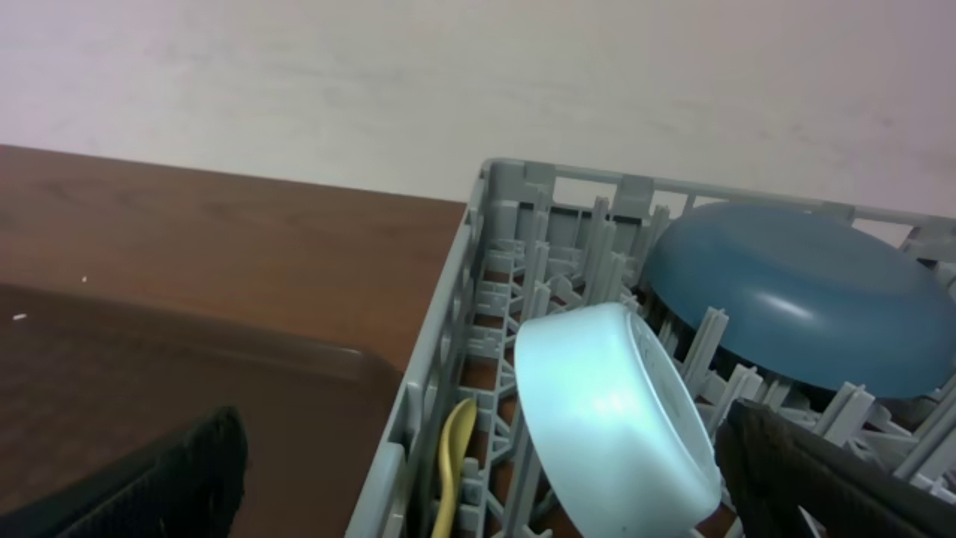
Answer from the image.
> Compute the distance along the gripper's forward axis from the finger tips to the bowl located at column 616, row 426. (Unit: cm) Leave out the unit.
6.8
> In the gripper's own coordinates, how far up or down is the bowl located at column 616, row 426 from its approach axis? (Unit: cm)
5.8 down
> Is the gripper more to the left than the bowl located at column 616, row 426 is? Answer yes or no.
Yes
